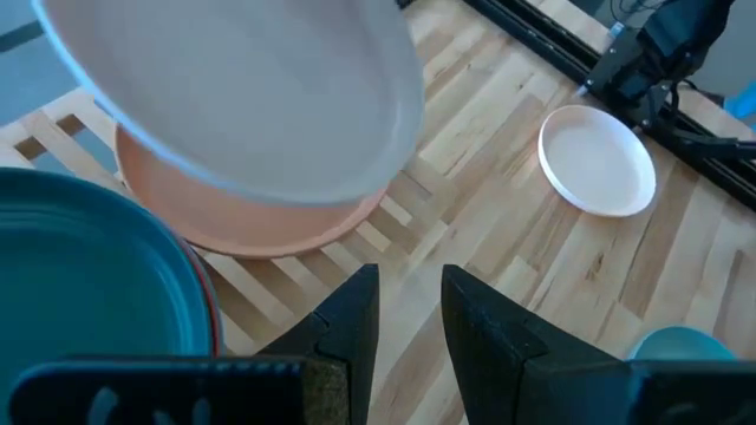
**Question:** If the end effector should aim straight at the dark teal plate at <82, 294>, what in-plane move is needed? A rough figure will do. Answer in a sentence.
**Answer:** You point straight at the dark teal plate at <82, 294> after moving 16 cm to the left and 4 cm down.

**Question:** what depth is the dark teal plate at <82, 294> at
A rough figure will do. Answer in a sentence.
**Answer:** The estimated depth of the dark teal plate at <82, 294> from the camera is 19 cm.

